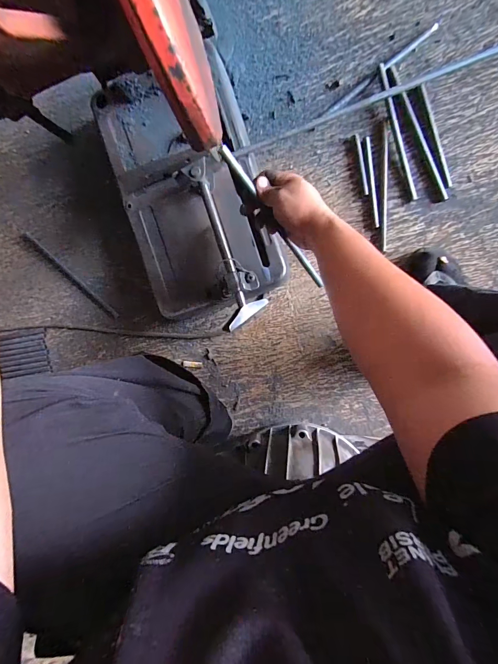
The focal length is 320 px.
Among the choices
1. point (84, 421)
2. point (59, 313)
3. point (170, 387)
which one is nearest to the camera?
point (84, 421)

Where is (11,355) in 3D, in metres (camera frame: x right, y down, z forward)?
(-0.530, 0.052, 0.722)

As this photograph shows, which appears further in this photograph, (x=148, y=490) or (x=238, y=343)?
(x=238, y=343)

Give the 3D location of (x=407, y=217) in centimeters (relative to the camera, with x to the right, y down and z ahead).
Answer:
(30.0, -21.6, 61.1)

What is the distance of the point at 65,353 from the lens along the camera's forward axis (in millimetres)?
725

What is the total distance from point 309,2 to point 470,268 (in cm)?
57.9

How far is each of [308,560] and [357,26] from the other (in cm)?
81.8

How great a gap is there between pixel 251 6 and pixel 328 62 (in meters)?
0.184

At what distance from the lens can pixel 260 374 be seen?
674 millimetres

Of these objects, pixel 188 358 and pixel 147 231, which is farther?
pixel 188 358

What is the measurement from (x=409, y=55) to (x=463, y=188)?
254 millimetres

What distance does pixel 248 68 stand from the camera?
0.624 m

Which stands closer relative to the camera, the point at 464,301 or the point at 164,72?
the point at 164,72

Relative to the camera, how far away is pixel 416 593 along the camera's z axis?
0.141 meters

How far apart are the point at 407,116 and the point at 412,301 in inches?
19.06

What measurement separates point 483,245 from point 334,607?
2.158 ft

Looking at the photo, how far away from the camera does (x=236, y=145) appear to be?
57.6 centimetres

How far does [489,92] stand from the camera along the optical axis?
0.572m

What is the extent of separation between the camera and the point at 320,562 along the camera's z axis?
0.585 feet

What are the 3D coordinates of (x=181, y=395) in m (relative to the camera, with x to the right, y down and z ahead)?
(-0.111, 0.105, 0.532)

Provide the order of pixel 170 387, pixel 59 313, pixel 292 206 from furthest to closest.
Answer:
pixel 59 313 > pixel 170 387 > pixel 292 206

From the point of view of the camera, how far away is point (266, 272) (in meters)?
0.584

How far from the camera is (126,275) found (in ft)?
2.284
